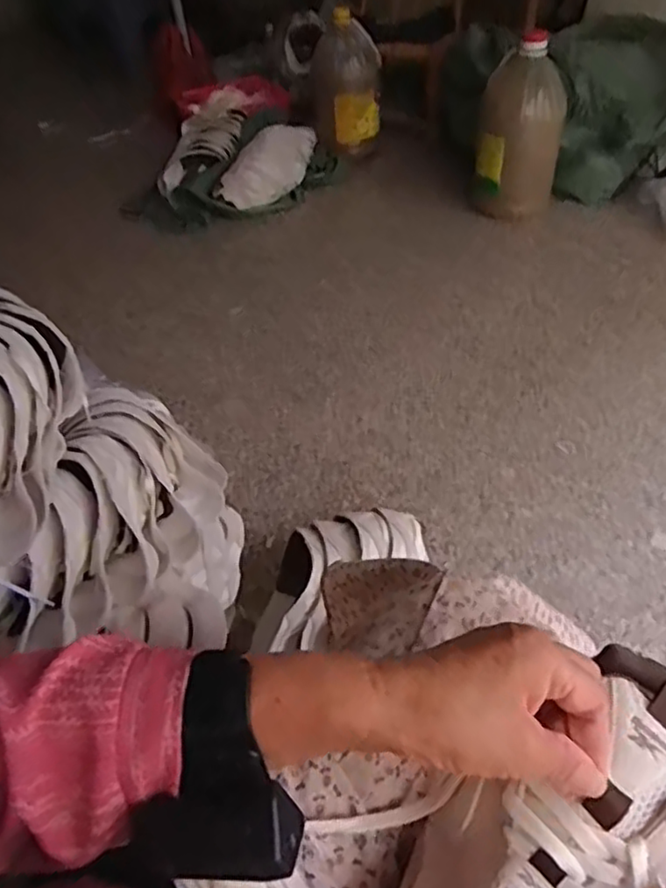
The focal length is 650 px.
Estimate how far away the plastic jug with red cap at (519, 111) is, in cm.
150.8
